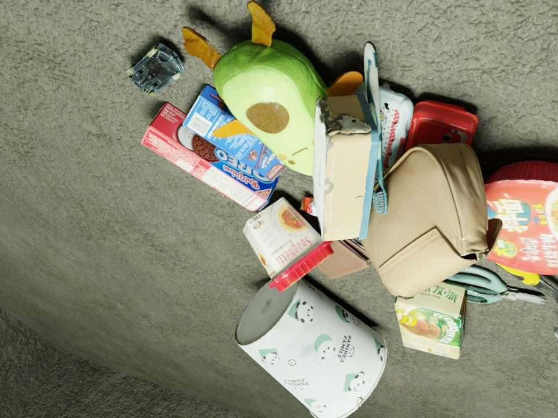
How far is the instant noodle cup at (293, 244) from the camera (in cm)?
87.9
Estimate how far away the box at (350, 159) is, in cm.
61.9
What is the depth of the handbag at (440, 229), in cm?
63.0
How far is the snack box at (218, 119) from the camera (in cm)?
77.1
